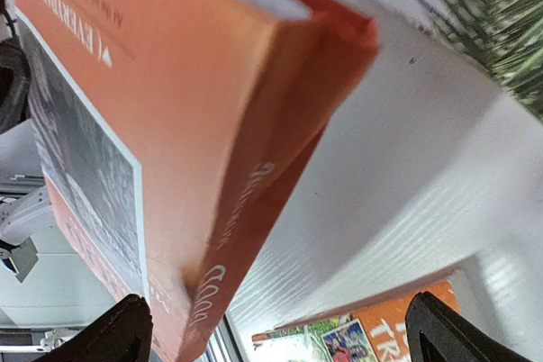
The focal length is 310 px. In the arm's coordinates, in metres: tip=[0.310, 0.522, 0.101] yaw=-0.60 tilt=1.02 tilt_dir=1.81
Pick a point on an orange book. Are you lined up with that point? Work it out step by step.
Orange book: at (194, 71)
Where the gripper would land if lowered straight down: (423, 261)
Error right in the picture: about 0.028 m (measured parallel to the ground, though from here the point appears left of the landing spot)
Error up in the picture: about 0.059 m
Picture right, in the arm's axes = (cos(yaw), sin(yaw)) = (cos(-0.60), sin(-0.60)) = (0.825, -0.565)
Picture up, in the arm's axes = (-sin(yaw), cos(yaw)) = (0.565, 0.825)
Move = error right * picture right + error up * picture up = 0.028 * (0.825, -0.565) + 0.059 * (0.565, 0.825) = (0.056, 0.033) m
New position = tip + move = (0.310, 0.522) + (0.056, 0.033) = (0.366, 0.555) m
Distance to move = sqrt(0.056^2 + 0.033^2) = 0.065 m
Lined up (within 0.02 m)? 0.065 >= 0.02, so no
